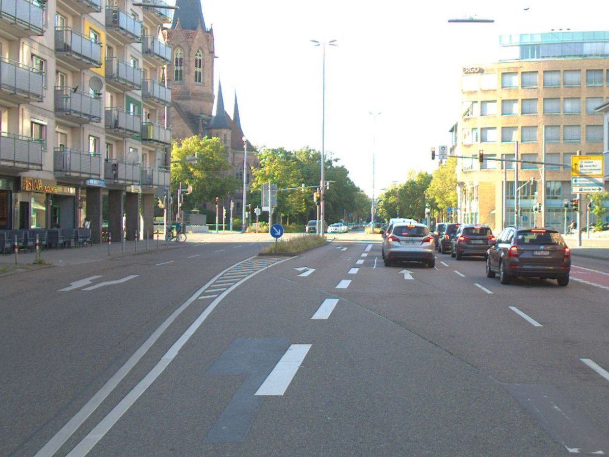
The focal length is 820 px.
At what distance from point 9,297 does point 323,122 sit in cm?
4638

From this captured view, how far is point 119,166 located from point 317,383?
4274 centimetres

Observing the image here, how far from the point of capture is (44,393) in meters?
7.61

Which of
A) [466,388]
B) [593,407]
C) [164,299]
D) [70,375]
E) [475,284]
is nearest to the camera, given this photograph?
[593,407]

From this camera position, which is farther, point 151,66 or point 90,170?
point 151,66

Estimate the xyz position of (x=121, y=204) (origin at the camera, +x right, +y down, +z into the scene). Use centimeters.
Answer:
(-1132, -144, 5183)

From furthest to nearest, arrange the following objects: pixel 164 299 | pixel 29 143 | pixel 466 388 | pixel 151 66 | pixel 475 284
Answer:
pixel 151 66, pixel 29 143, pixel 475 284, pixel 164 299, pixel 466 388

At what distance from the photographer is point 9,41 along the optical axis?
36907mm

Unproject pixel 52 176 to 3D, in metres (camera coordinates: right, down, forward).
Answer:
(-12.16, -2.40, 40.60)

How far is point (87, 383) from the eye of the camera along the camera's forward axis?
7.90m

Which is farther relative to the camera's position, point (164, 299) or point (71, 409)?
point (164, 299)

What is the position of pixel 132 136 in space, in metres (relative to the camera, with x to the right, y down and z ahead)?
(-10.62, -5.43, 51.48)

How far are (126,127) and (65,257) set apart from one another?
17161 mm

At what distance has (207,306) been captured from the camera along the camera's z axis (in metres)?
14.4

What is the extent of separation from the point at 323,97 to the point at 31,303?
47.8 m

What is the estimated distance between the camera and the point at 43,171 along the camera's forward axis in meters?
39.6

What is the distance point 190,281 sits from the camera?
20531mm

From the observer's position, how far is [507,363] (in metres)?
8.66

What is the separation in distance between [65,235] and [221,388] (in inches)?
1373

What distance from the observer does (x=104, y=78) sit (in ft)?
157

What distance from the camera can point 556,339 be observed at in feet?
34.6

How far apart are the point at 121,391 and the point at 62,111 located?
117 ft
